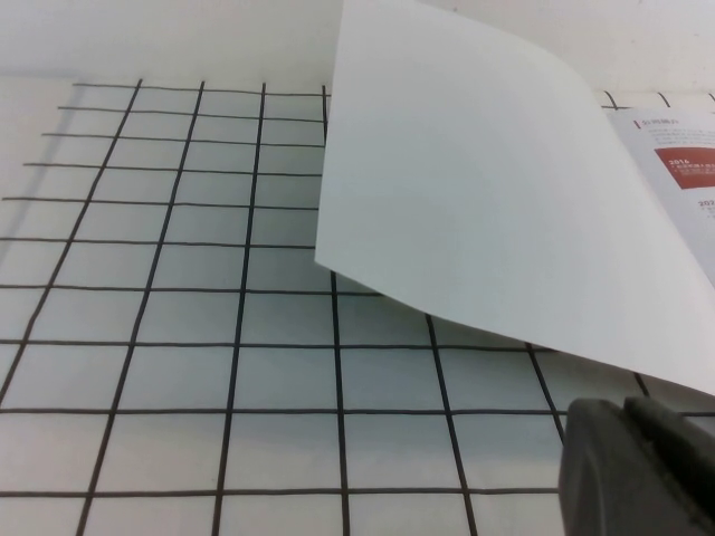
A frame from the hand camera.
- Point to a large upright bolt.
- This image doesn't seem to have a large upright bolt in it.
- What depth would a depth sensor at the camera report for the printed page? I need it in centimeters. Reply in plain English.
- In camera coordinates, the printed page has a depth of 47.5 centimetres.
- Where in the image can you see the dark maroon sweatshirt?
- This image doesn't seem to have a dark maroon sweatshirt in it.
